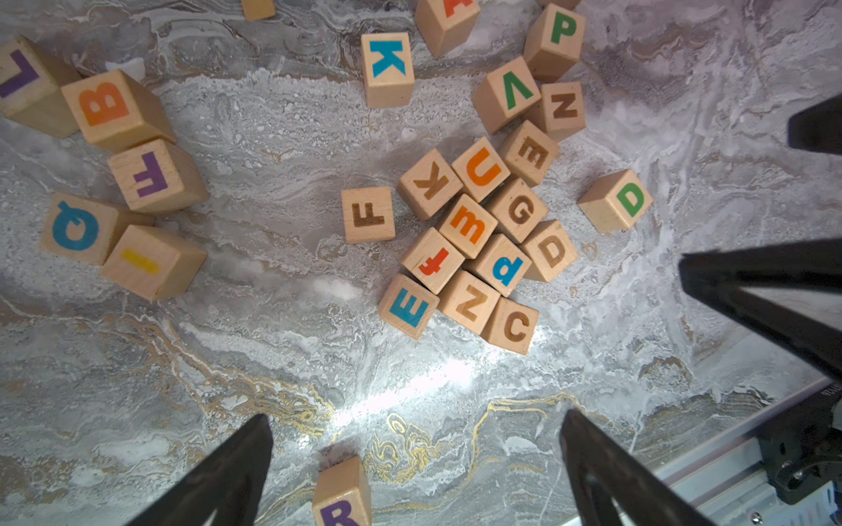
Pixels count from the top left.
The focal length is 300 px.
Prompt: Need to align with the block near (86, 225): what's my horizontal and vertical correction? A rough figure will do. Spell it out.
Response: Left seventeen centimetres, up three centimetres

Prompt: What advance is still needed to bring the fingertips level with the block near (86, 225)? A rough figure will do. Spell it out.
Response: Eight centimetres

